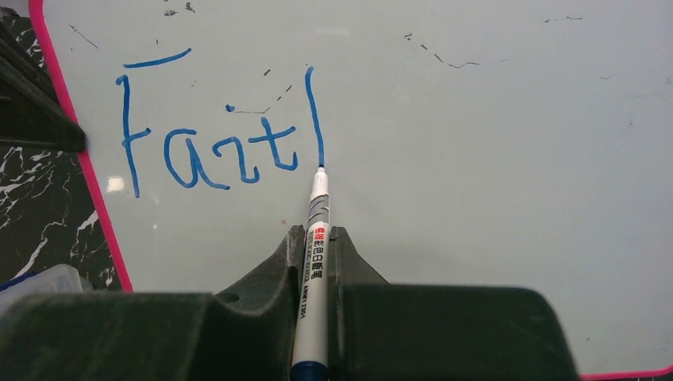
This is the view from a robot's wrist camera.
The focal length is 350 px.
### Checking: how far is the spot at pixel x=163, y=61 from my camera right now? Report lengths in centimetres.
17.3 cm

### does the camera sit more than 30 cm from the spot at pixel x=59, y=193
yes

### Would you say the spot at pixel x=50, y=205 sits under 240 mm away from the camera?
no

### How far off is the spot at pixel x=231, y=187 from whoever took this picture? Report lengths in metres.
0.199 m

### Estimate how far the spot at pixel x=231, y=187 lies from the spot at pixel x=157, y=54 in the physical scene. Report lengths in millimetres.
78 mm

